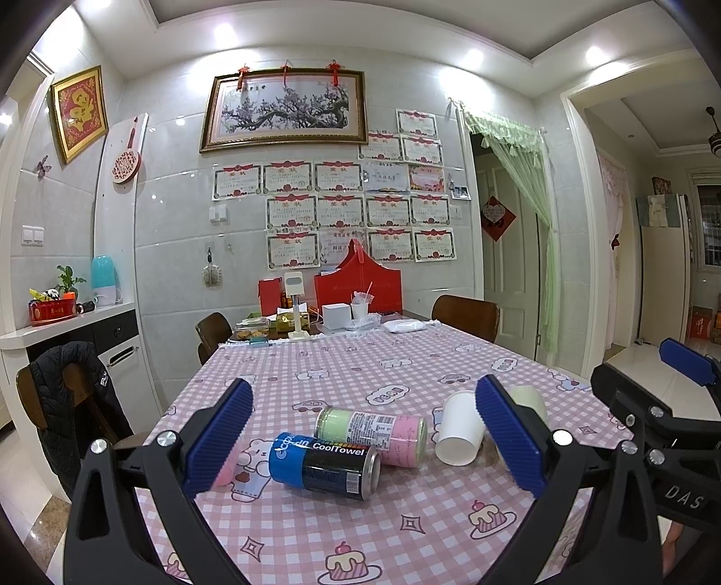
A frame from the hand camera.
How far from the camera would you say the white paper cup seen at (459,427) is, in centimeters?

Somewhere near 29.7 centimeters.

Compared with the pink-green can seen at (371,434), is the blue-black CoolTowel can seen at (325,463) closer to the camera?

yes

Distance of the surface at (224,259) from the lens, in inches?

Roughly 52.2 inches.

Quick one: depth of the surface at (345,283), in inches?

That's 50.7 inches.

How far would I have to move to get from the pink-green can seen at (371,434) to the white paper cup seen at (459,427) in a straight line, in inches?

roughly 4.2 inches

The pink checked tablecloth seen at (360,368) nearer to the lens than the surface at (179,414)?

no

